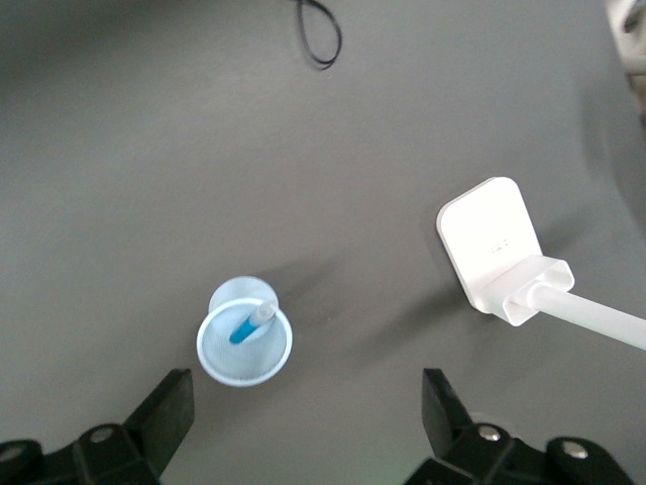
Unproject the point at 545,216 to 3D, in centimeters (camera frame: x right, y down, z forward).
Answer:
(31.0, -3.8, 54.7)

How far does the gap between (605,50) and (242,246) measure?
547 mm

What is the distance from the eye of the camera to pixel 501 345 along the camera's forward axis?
56.8 cm

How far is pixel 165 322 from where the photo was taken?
1.478 ft

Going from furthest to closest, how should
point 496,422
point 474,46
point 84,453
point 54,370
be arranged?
point 496,422, point 474,46, point 54,370, point 84,453

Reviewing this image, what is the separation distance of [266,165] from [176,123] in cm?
10.5

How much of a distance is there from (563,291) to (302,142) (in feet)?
1.157

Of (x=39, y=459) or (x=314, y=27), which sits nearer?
(x=39, y=459)

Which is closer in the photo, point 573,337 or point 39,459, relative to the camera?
point 39,459

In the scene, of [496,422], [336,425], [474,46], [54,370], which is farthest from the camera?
[496,422]

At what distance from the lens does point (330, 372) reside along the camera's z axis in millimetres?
511

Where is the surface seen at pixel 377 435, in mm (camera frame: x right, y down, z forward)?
(72, 269, 545)

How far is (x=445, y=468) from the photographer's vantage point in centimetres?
8.3

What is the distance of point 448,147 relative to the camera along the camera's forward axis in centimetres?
49.5

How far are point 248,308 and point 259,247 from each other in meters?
0.073

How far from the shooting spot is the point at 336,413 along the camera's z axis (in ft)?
1.718

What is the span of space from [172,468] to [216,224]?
1.022 ft

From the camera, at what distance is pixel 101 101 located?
0.397m

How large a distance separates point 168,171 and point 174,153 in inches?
0.82

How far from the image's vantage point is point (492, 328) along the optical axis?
0.559 meters

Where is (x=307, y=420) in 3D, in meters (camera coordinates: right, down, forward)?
(-0.024, 0.234, 0.515)

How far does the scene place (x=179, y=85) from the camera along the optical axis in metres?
0.412
